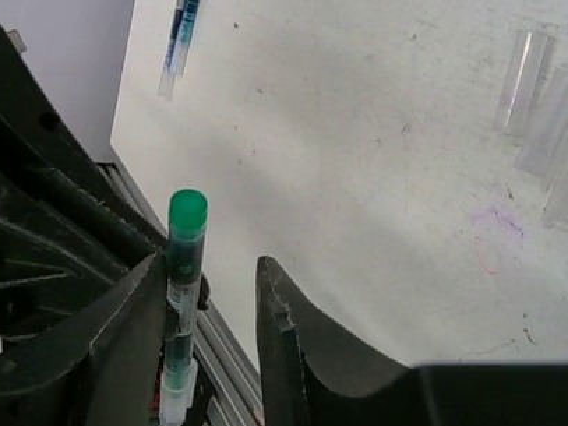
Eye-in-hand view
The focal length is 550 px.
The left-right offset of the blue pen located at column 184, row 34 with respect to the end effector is 4.0cm left.
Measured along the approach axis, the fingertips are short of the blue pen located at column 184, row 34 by 35.5cm.
